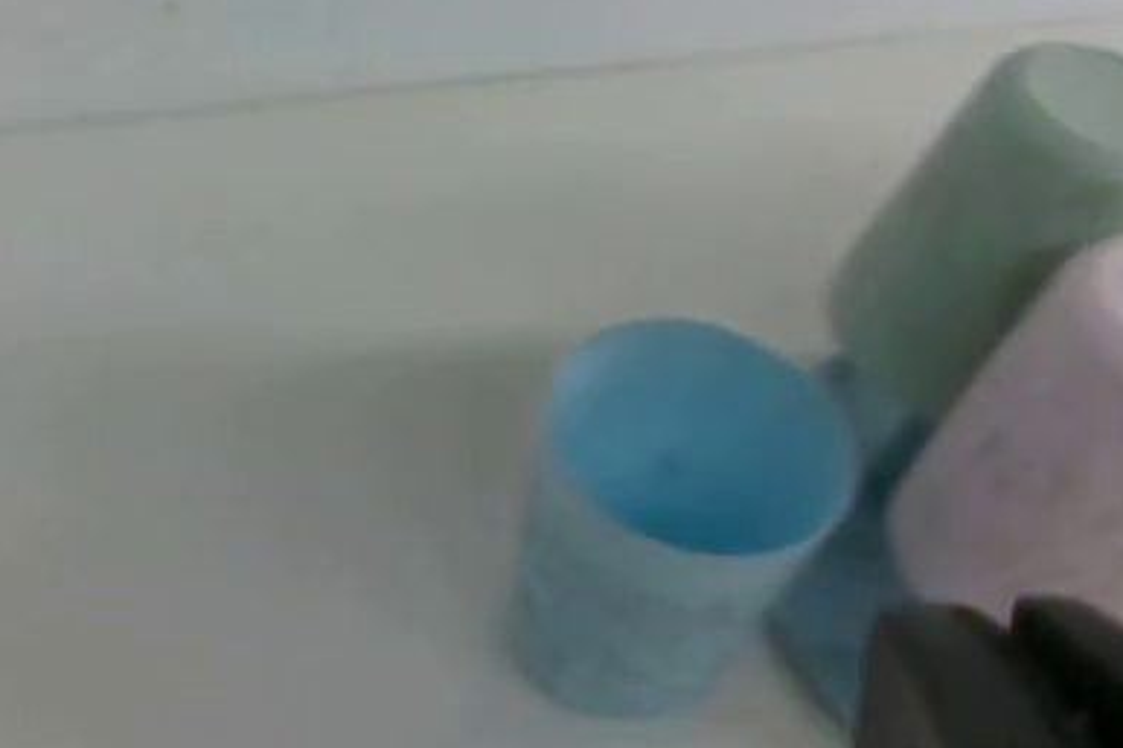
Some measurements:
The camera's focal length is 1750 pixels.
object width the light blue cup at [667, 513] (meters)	0.069
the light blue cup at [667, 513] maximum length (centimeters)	10.4
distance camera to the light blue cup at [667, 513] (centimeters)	48.9
